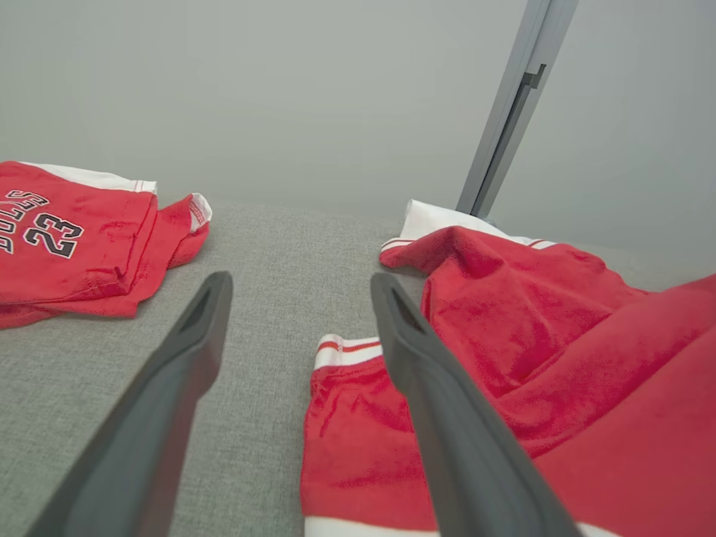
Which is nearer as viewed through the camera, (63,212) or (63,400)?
(63,400)

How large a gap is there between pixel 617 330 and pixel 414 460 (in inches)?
6.16

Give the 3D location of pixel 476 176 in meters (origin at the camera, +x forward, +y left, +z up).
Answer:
(0.659, -0.204, 0.161)

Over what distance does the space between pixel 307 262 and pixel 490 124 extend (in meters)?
0.47

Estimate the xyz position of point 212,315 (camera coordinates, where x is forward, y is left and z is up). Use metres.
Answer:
(0.078, 0.032, -0.011)

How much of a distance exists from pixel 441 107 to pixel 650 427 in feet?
1.71

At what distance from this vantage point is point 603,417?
0.19 metres

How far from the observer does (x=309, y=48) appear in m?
0.53

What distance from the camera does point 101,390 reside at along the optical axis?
17.3cm

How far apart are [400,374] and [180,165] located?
2.270 feet

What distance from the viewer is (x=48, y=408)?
0.527 ft

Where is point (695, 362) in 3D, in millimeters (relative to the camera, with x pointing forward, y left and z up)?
(206, -177, -50)

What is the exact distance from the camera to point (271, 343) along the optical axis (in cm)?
21.6

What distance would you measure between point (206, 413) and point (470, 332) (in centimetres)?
14.6

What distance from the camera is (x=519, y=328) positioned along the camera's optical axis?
21.6 cm

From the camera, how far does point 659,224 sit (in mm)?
713

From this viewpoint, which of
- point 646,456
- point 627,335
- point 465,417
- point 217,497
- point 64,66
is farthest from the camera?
point 64,66

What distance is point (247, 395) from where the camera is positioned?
0.19m

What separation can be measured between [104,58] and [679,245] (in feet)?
3.54

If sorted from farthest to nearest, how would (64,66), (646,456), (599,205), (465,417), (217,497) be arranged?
(599,205), (64,66), (646,456), (217,497), (465,417)

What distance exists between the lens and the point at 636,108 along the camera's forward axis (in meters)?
0.59

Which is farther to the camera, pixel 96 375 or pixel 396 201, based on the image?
pixel 396 201

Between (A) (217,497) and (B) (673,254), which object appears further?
(B) (673,254)
